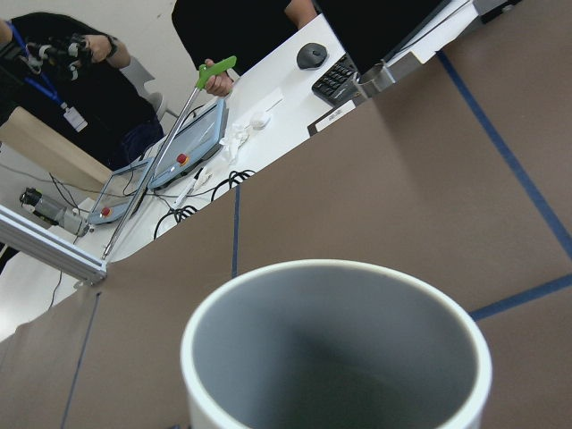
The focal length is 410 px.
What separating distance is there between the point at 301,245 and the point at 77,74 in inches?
44.97

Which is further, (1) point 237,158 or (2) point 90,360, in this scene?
(1) point 237,158

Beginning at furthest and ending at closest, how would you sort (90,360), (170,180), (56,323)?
1. (170,180)
2. (56,323)
3. (90,360)

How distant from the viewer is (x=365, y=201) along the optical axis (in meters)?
0.548

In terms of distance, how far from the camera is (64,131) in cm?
167.9

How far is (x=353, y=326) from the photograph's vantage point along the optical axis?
0.508 feet

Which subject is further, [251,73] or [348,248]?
[251,73]

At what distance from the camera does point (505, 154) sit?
0.453 meters

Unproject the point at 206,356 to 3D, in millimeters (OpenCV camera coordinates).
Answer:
(-24, 43, 124)

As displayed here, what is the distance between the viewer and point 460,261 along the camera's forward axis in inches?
16.44

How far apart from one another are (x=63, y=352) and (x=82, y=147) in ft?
3.556

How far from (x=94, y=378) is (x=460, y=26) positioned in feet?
3.080

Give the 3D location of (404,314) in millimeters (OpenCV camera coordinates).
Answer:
(41, 35, 143)

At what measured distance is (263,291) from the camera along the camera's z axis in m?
0.145

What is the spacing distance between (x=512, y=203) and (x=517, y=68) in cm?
20.0

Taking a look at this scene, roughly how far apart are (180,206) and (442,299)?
3.387 ft

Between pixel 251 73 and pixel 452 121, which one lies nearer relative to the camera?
pixel 452 121

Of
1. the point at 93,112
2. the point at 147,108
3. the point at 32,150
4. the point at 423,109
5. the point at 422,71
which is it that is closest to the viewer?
the point at 423,109

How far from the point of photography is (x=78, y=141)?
5.554 ft

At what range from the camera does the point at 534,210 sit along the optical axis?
39.8 cm

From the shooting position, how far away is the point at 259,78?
1.251 metres

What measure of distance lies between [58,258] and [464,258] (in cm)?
77.7

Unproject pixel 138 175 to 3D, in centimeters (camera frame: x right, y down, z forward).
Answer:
(-48.8, -12.3, 136.0)
